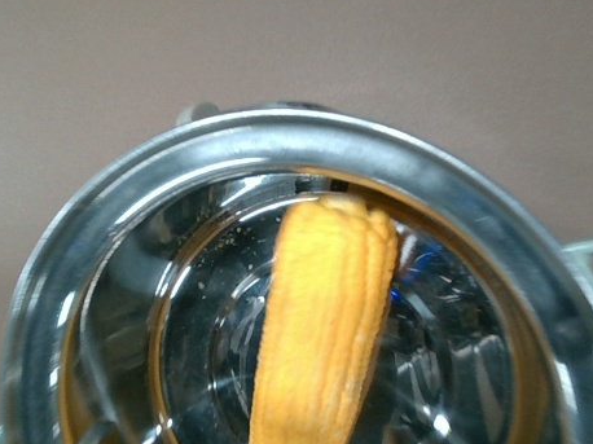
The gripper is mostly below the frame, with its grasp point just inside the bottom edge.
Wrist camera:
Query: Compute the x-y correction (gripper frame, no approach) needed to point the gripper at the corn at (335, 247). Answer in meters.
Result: right: 0.029 m, then up: 0.060 m
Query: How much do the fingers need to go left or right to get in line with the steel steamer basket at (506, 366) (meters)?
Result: right: 0.121 m
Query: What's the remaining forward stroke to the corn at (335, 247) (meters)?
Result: 0.039 m
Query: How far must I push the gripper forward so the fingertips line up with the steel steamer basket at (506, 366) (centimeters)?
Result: 8.5 cm
